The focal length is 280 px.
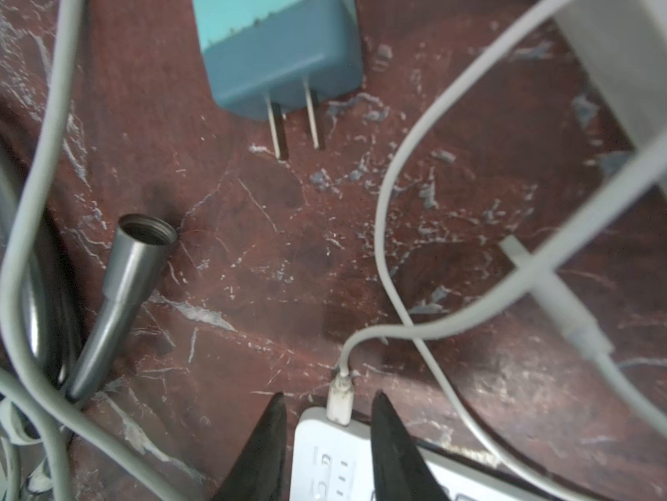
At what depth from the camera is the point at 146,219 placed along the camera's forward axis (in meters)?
0.124

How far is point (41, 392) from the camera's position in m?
0.133

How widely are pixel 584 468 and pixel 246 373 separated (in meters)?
0.130

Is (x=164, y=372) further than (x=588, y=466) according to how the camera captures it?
Yes

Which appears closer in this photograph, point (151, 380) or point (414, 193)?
point (414, 193)

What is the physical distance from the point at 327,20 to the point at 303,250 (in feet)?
0.222

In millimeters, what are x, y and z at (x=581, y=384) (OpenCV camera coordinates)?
(76, 38, 88)

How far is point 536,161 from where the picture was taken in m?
0.079

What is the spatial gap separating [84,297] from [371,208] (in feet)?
0.596

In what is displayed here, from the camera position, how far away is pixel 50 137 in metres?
0.114

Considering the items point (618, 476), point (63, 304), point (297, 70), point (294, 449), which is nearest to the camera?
point (297, 70)

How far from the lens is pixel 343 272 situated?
106mm

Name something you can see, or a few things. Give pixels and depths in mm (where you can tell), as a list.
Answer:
- metal nozzle (124, 295): 120 mm
- teal charger (280, 57): 70 mm
- white plug (339, 401): 114 mm
- thin white cable (380, 243)

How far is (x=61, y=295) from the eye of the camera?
0.496 ft

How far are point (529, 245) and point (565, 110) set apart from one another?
1.35 inches

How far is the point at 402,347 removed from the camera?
0.105 meters

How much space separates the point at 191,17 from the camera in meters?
0.103

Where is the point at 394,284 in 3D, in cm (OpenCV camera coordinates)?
(2.1, 1.1, 10.0)
